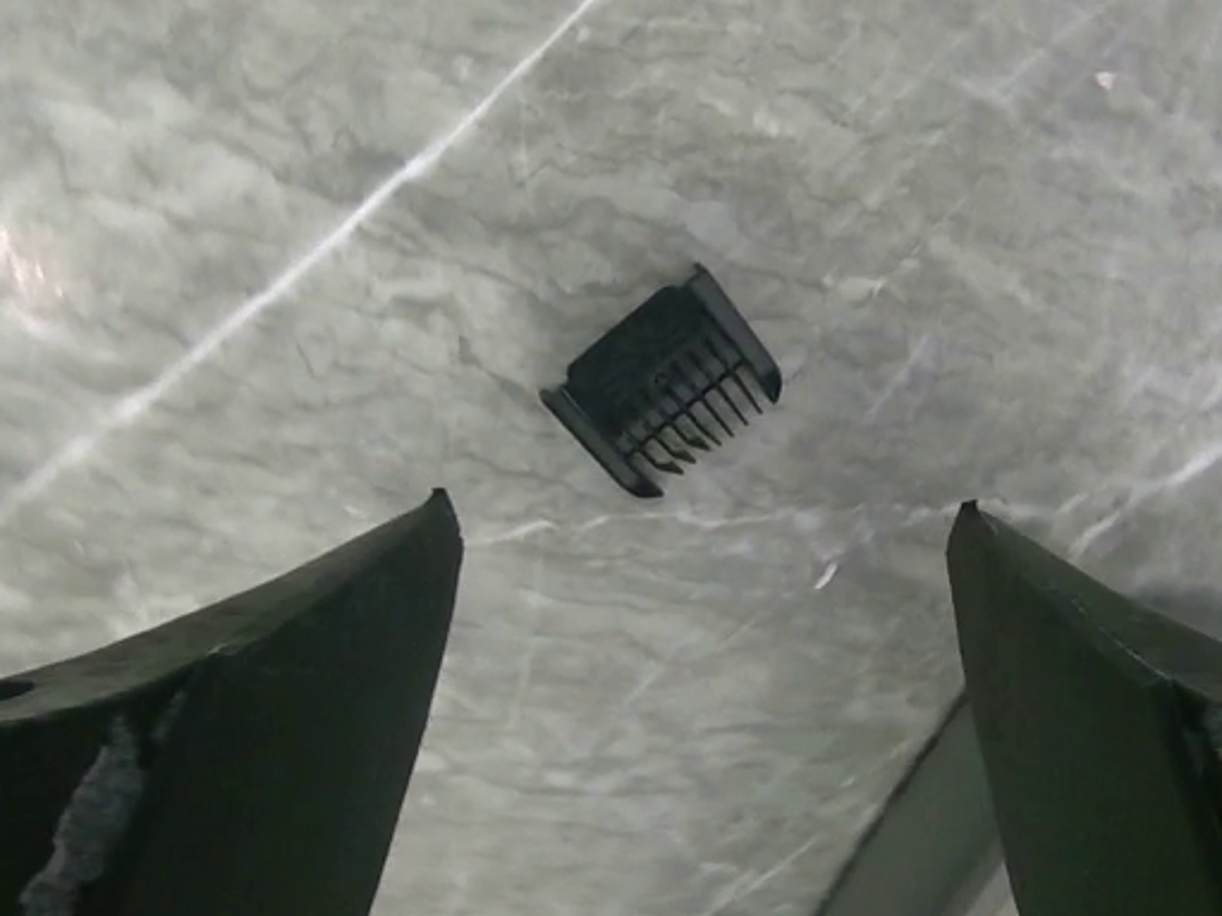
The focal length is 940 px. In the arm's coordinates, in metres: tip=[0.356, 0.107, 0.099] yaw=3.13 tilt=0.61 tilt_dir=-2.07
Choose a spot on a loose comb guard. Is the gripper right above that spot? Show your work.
Loose comb guard: pixel (663, 383)
Where the gripper would land: (608, 381)
Offset right in the picture: about 0.014 m
Offset up in the picture: about -0.002 m
Picture right, in the arm's axes = (cos(yaw), sin(yaw)) = (cos(3.13), sin(3.13)) = (-1.000, 0.012)
Picture up, in the arm's axes = (-sin(yaw), cos(yaw)) = (-0.012, -1.000)
Move = offset right * picture right + offset up * picture up = 0.014 * (-1.000, 0.012) + (-0.002) * (-0.012, -1.000) = (-0.014, 0.002) m
New position = tip + move = (0.356, 0.107) + (-0.014, 0.002) = (0.342, 0.109) m
Length of the move = sqrt((-0.014)^2 + 0.002^2) = 0.014 m
Lined up (within 0.02 m)? 0.014 < 0.02, so yes
